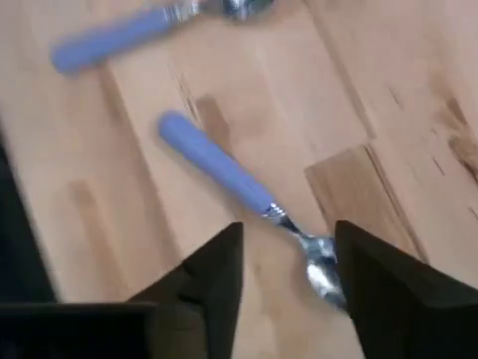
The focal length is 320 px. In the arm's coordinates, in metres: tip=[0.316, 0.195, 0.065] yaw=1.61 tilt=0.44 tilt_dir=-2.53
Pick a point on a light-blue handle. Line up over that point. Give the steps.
Light-blue handle: pixel (83, 50)
Spot straight below the gripper: (312, 214)
Offset right in the picture: about -0.141 m
Offset up in the picture: about 0.101 m
Picture right, in the arm's axes = (cos(yaw), sin(yaw)) = (cos(1.61), sin(1.61)) = (-0.039, 0.999)
Picture up, in the arm's axes = (-sin(yaw), cos(yaw)) = (-0.999, -0.039)
Move = offset right * picture right + offset up * picture up = -0.141 * (-0.039, 0.999) + 0.101 * (-0.999, -0.039) = (-0.095, -0.145) m
Goal = tip + move = (0.316, 0.195) + (-0.095, -0.145) = (0.221, 0.050) m
Distance to move = sqrt((-0.095)^2 + (-0.145)^2) = 0.173 m
Lined up already (within 0.02 m)? 0.173 >= 0.02, so no
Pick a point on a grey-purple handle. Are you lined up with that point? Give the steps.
Grey-purple handle: pixel (180, 134)
Spot straight below the gripper: (312, 214)
Offset right in the picture: about -0.076 m
Offset up in the picture: about 0.047 m
Picture right, in the arm's axes = (cos(yaw), sin(yaw)) = (cos(1.61), sin(1.61)) = (-0.039, 0.999)
Picture up, in the arm's axes = (-sin(yaw), cos(yaw)) = (-0.999, -0.039)
Move = offset right * picture right + offset up * picture up = -0.076 * (-0.039, 0.999) + 0.047 * (-0.999, -0.039) = (-0.044, -0.078) m
Goal = tip + move = (0.316, 0.195) + (-0.044, -0.078) = (0.272, 0.117) m
Distance to move = sqrt((-0.044)^2 + (-0.078)^2) = 0.090 m
Lined up (within 0.02 m)? 0.090 >= 0.02, so no
